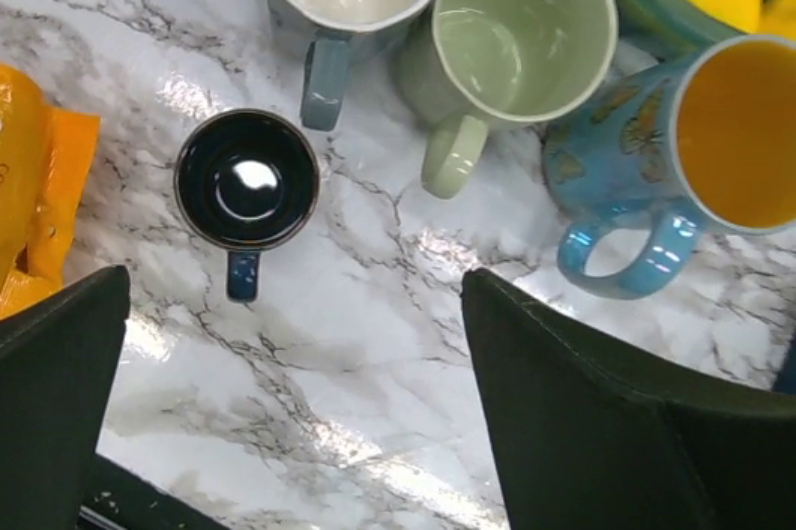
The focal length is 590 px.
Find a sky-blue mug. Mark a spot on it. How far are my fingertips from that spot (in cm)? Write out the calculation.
Where the fingertips would meet: pixel (294, 284), depth: about 14.9 cm
Sky-blue mug: pixel (651, 149), depth: about 25.4 cm
Forward = object depth - fingertip depth = 25.4 - 14.9 = 10.5 cm
Right of the fingertips: about 15.1 cm
Down from the fingertips: about -4.5 cm
Total distance = sqrt(forward^2 + right^2 + down^2) = sqrt(10.5^2 + 15.1^2 + (-4.5)^2) = 18.9 cm
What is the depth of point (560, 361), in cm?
9.0
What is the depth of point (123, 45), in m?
0.330
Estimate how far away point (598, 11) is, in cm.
27.4
